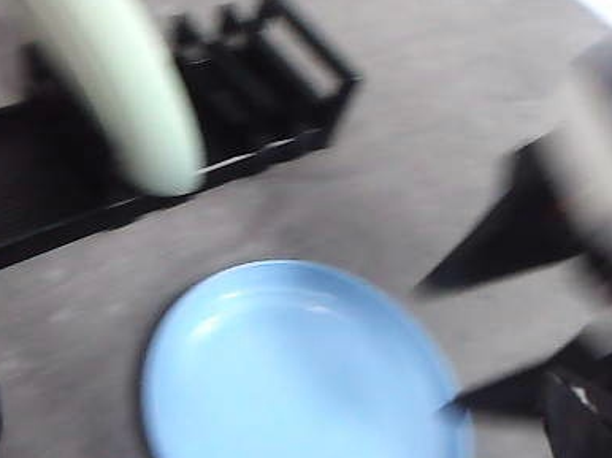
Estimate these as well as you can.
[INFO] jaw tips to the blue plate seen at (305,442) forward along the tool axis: 0.255 meters
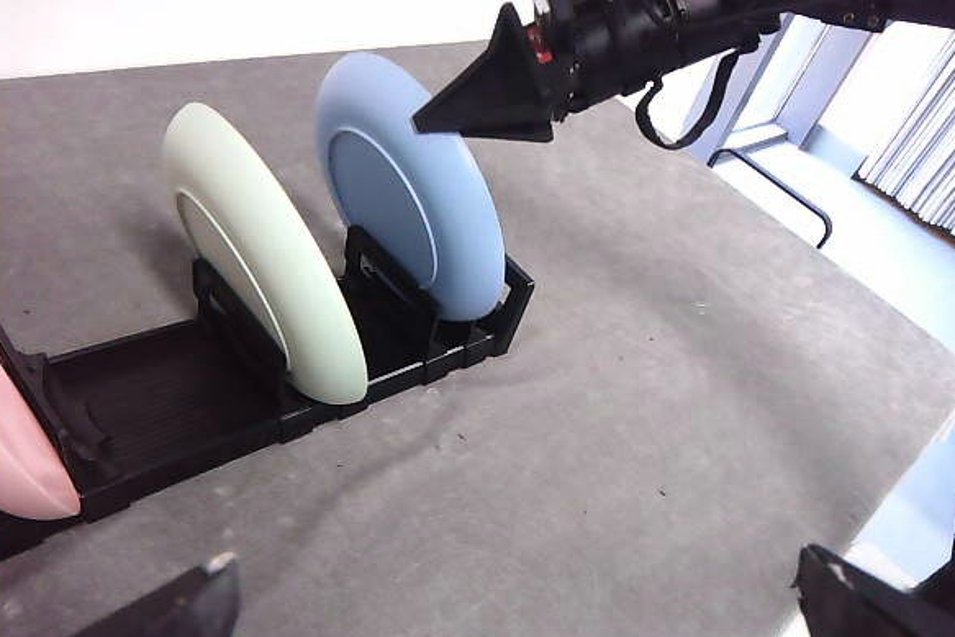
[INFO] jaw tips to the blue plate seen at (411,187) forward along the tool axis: 0.370 meters
